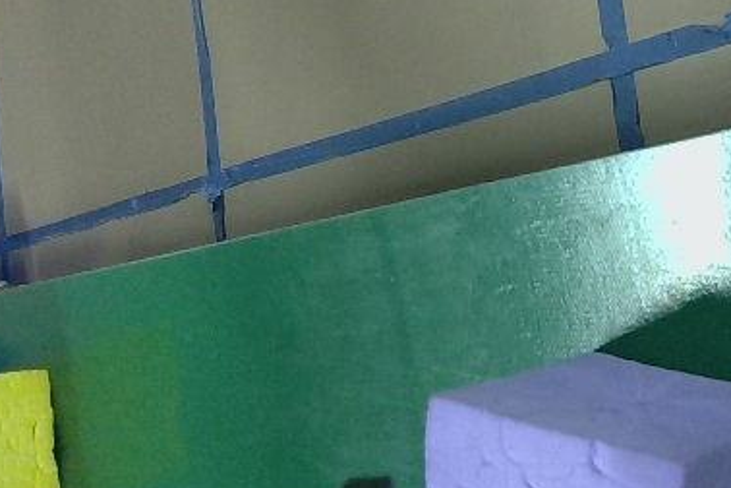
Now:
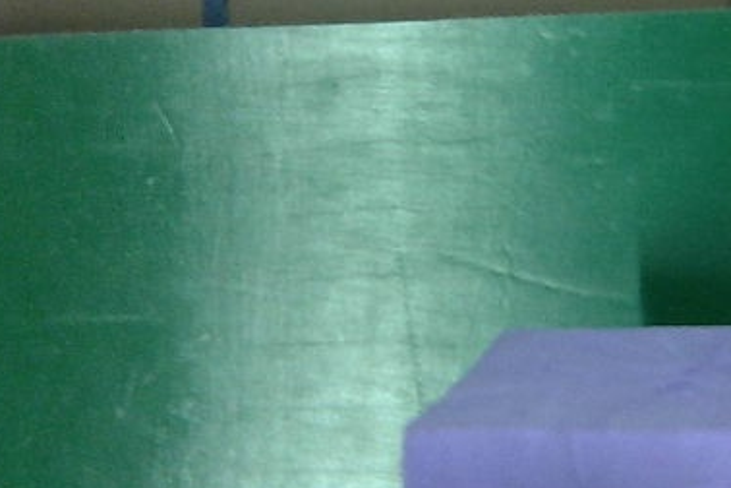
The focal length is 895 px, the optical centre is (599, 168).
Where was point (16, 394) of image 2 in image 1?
out of view
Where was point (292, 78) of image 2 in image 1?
out of view
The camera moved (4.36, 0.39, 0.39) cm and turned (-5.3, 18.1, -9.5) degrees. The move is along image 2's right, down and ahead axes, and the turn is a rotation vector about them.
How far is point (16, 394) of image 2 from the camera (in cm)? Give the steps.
In image 1: out of view, so can't triangulate
Depth ≈ 23.1 cm
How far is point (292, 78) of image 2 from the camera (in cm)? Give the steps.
In image 1: out of view, so can't triangulate
Depth ≈ 20.4 cm
